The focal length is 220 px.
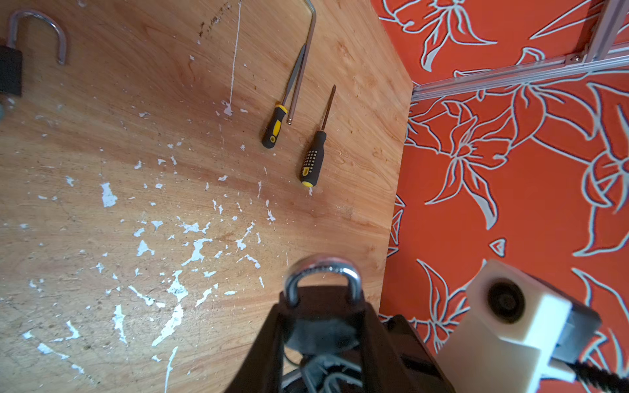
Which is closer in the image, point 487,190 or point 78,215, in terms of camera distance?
point 78,215

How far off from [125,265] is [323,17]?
1.402 feet

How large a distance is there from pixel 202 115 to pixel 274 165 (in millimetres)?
112

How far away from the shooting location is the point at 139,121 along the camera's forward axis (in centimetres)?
20.5

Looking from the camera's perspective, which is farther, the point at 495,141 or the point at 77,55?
the point at 495,141

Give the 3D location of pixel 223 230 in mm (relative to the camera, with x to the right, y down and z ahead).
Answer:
(-120, 48, 273)

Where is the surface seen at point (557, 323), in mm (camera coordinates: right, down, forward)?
(114, 60, 105)

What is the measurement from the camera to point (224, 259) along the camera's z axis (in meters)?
0.277

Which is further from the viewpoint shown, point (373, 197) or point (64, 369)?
point (373, 197)

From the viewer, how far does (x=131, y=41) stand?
0.646 feet

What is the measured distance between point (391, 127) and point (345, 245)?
339 mm

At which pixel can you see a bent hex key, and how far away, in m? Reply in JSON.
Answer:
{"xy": [307, 51], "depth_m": 0.353}

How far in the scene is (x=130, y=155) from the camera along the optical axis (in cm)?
20.2

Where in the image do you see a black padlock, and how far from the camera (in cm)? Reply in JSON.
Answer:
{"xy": [323, 301], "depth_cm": 8.3}

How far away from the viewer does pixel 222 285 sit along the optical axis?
276 mm

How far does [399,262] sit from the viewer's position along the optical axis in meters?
0.706

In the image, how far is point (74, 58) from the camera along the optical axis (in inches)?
6.81

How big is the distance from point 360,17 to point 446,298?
68.9 centimetres

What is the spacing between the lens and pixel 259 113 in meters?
0.299
